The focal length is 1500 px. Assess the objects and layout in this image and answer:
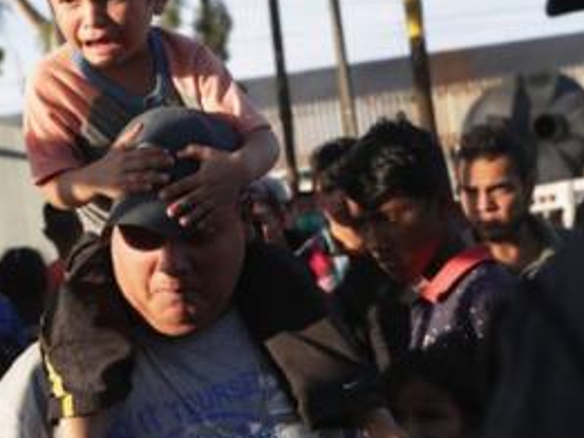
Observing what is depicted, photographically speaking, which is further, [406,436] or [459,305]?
[459,305]

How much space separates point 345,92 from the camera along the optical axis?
3773 centimetres

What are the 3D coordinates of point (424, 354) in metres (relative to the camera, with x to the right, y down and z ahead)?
(0.31, 0.32, 3.57)

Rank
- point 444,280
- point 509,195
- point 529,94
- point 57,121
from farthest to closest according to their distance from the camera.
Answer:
point 529,94 > point 509,195 > point 444,280 > point 57,121

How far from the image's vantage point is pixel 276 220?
25.2 ft

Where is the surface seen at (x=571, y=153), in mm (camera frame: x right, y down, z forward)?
(2359, -557, 12948)

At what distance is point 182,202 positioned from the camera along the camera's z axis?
264cm

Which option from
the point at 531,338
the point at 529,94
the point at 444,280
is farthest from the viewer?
the point at 529,94

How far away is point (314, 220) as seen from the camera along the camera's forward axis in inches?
512

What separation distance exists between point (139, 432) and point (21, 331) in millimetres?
2407

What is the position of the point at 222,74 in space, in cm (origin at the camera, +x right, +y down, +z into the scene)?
(-16, -34, 355)

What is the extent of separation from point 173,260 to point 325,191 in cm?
359

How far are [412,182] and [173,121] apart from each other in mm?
1432

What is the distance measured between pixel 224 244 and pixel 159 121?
29 centimetres

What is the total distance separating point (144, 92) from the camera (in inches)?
135

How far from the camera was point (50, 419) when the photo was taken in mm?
2646

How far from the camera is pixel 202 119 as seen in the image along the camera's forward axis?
2.94 m

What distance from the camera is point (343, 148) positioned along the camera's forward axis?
6288mm

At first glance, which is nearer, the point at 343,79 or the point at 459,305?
the point at 459,305

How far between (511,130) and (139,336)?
10.1ft

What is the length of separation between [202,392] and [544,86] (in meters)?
10.5

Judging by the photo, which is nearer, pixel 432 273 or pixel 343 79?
pixel 432 273

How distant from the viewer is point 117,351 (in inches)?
103
